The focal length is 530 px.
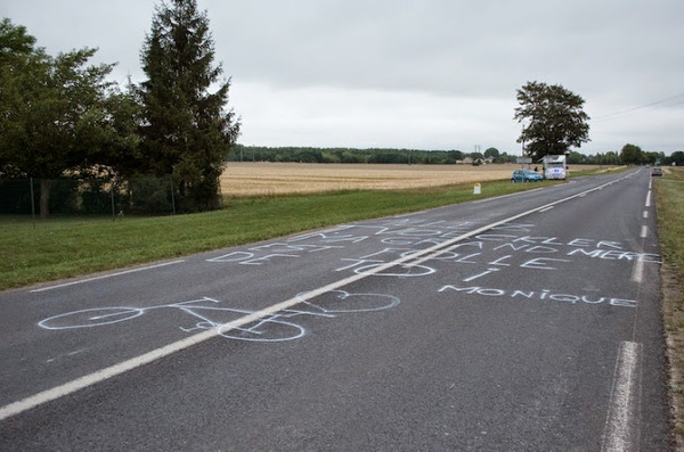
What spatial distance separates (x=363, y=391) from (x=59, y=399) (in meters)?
2.10

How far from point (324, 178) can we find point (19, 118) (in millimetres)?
46851

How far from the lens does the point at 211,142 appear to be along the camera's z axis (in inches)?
1023

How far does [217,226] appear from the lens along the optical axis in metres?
16.4

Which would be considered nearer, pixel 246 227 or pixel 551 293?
pixel 551 293

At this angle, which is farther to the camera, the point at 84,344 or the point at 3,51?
the point at 3,51

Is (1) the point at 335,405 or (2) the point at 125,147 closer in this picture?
(1) the point at 335,405

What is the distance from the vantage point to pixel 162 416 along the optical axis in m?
3.44

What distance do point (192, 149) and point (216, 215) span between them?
292 inches

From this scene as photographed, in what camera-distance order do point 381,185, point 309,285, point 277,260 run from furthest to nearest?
point 381,185, point 277,260, point 309,285

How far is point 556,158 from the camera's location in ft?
198

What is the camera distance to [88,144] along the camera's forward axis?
24203 millimetres

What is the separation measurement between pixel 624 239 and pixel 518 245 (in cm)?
301

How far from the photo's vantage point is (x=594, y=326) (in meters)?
5.50

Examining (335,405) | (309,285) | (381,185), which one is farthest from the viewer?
(381,185)

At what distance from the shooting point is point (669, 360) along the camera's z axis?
4.51 m

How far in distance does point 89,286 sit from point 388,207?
52.9 feet

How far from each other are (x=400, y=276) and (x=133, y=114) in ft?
71.7

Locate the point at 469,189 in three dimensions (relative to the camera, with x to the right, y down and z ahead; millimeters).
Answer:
(9494, -2725, 39906)

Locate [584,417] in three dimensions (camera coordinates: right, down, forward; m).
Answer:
(1.58, 1.25, 3.48)

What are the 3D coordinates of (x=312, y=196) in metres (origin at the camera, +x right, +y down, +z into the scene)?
(-1.87, -1.90, 34.31)

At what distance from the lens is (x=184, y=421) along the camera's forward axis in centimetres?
336

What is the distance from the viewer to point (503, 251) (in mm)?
10461
